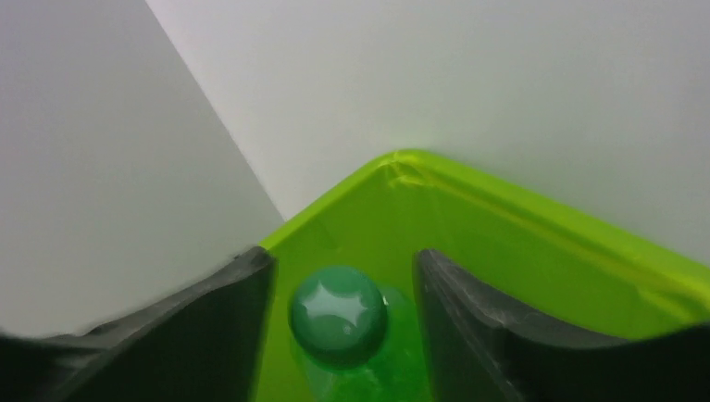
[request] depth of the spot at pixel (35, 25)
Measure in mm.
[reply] 347 millimeters.
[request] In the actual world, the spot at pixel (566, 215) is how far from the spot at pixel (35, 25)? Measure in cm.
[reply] 45.8 centimeters.
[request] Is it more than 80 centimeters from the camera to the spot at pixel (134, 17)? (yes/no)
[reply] No.
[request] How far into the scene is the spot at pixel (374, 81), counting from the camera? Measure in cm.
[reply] 34.6 centimeters.
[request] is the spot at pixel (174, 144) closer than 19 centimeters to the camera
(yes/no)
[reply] No.
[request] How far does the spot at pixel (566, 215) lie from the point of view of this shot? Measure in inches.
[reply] 10.5 inches.
